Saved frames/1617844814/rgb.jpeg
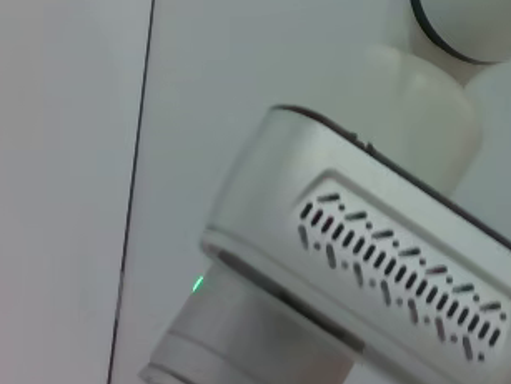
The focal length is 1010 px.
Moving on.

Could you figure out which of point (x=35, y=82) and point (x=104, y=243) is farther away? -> Point (x=104, y=243)
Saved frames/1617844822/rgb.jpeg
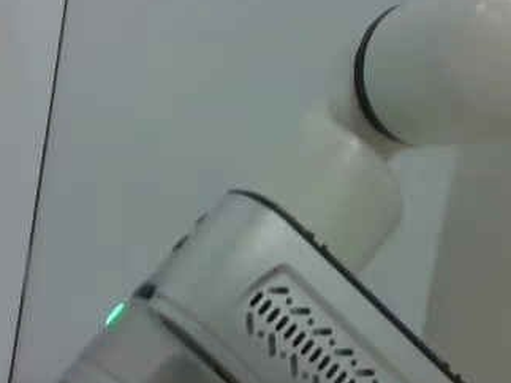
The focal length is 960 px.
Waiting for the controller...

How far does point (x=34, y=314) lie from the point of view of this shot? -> 931 millimeters
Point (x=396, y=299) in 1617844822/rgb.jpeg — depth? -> 904 millimeters
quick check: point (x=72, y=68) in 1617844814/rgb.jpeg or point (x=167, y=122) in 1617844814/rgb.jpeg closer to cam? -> Point (x=72, y=68) in 1617844814/rgb.jpeg
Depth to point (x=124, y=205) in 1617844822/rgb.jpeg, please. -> 923 millimeters
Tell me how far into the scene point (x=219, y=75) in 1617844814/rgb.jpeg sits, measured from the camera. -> 925 millimeters
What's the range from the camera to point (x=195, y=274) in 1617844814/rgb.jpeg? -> 931 millimeters
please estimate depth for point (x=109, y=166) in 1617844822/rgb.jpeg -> 924 millimeters
